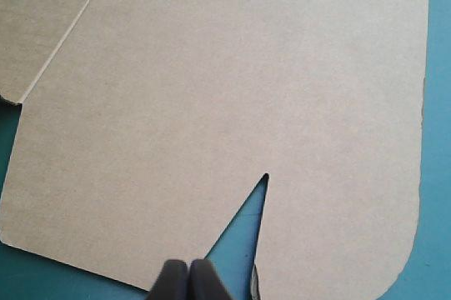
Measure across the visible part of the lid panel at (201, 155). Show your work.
True size ≈ 27.7 cm
Edge pixels: (14, 146), (418, 166)
Apparent size = √((418 - 14)² + (166 - 146)²) = 404 px
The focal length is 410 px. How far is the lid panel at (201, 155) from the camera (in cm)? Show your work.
Depth = focal length · true size / apparent size = 410 · 27.7 / 404 = 28.1 cm
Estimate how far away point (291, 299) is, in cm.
23.9
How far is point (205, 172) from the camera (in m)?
0.275
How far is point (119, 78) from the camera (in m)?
0.309
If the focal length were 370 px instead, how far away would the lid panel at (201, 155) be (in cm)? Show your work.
Depth = focal length · true size / apparent size = 370 · 27.7 / 404 = 25.4 cm
